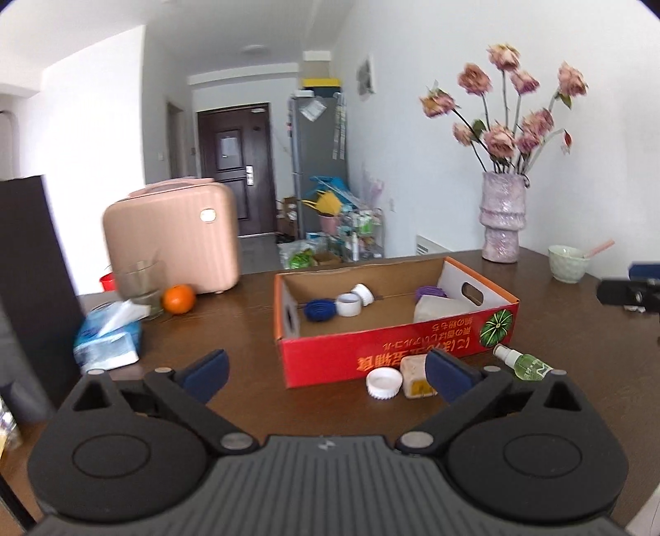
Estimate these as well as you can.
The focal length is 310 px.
**Question:** Along the viewing direction, how far away is the spot at pixel x=575, y=291?
[A] 523 mm
[B] 268 mm
**Answer:** A

**Question:** How far apart are the spot at pixel x=464, y=95 and the spot at pixel x=474, y=242 in real space, point to point?
[A] 896 mm
[B] 632 mm
**Answer:** B

**Question:** Which is the more distant of the spot at pixel x=519, y=453 and the spot at pixel x=474, y=242?
[A] the spot at pixel x=519, y=453
[B] the spot at pixel x=474, y=242
**Answer:** B

**Question:** The spot at pixel x=504, y=222 to the spot at pixel x=575, y=291, how far?
[A] 100 mm
[B] 257 mm
[C] 160 mm
**Answer:** B

**Question:** I'm trying to figure out how much farther back the spot at pixel x=464, y=95 is than the spot at pixel x=556, y=129. Any idea?
[A] 403 mm
[B] 730 mm
**Answer:** A

**Question:** Would you say the spot at pixel x=504, y=222 lies more than 1000 mm from where the camera is?
[A] Yes
[B] No
**Answer:** B

